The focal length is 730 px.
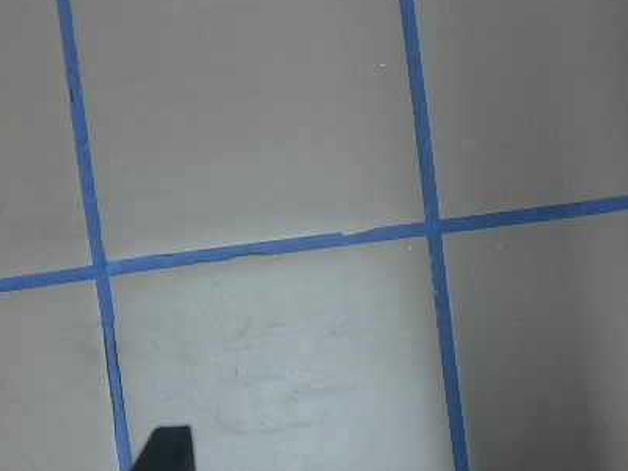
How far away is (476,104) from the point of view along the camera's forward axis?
503mm

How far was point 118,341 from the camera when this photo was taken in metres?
0.526

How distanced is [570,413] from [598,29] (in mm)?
264

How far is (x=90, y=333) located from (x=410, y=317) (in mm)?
229

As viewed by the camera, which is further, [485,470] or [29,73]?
[29,73]

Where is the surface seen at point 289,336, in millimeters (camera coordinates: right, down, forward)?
(-17, 72, 512)

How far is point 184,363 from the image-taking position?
52.0 cm

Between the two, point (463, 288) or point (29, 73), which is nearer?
point (463, 288)

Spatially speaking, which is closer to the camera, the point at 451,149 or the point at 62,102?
the point at 451,149

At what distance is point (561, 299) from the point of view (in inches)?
19.35

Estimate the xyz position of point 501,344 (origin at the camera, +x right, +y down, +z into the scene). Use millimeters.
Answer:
(130, 75, 495)

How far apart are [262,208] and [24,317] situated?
0.190 metres

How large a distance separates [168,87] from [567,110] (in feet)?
0.916

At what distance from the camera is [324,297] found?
51.1 centimetres

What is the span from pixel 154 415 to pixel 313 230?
174mm

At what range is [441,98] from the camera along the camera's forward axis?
1.659 feet

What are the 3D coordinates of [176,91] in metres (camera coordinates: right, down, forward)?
(-0.097, -0.102, 0.528)

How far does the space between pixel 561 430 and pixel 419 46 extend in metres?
0.283

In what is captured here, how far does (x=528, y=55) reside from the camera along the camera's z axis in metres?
0.500

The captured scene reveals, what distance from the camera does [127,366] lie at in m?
0.524

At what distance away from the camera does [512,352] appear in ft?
1.619
